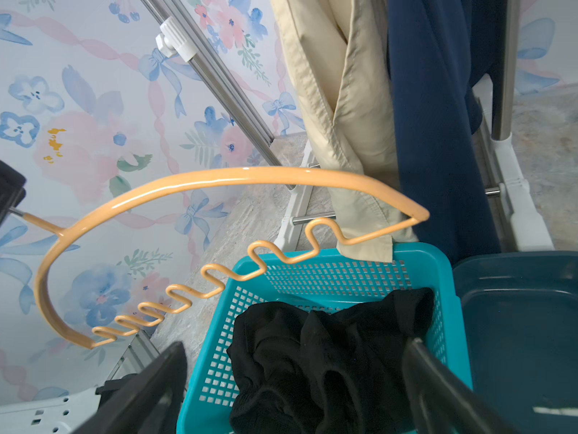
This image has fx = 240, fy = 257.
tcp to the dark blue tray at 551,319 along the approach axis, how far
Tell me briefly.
Roughly 14.0 cm.
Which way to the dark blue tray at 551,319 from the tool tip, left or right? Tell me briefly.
That's right.
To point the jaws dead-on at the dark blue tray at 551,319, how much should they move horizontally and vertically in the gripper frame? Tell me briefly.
The gripper should go 28.6 cm right and 13.4 cm down.
